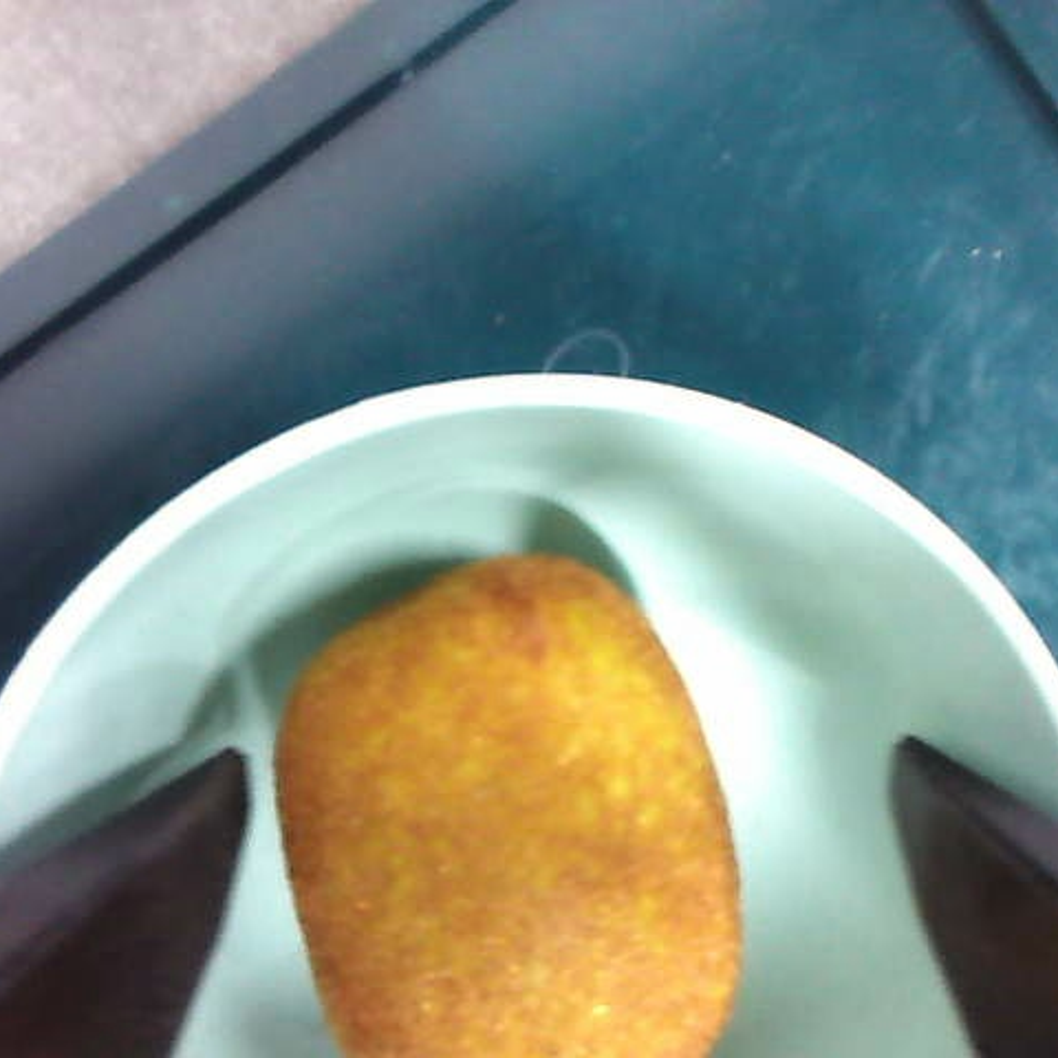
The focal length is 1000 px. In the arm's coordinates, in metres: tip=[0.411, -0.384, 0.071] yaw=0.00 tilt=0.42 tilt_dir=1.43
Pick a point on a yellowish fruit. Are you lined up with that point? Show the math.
Yellowish fruit: pixel (510, 810)
Where the gripper would land: (582, 770)
Offset right in the picture ≈ -0.009 m
Offset up in the picture ≈ -0.003 m
Picture right, in the arm's axes = (cos(yaw), sin(yaw)) = (cos(0.00), sin(0.00)) = (1.000, 0.000)
Picture up, in the arm's axes = (-sin(yaw), cos(yaw)) = (0.000, 1.000)
Move = offset right * picture right + offset up * picture up = -0.009 * (1.000, 0.000) + (-0.003) * (0.000, 1.000) = (-0.009, -0.003) m
Goal = tip + move = (0.411, -0.384) + (-0.009, -0.003) = (0.402, -0.387) m
Length of the move = sqrt((-0.009)^2 + (-0.003)^2) = 0.009 m
Lined up (within 0.02 m)? 0.009 < 0.02, so yes
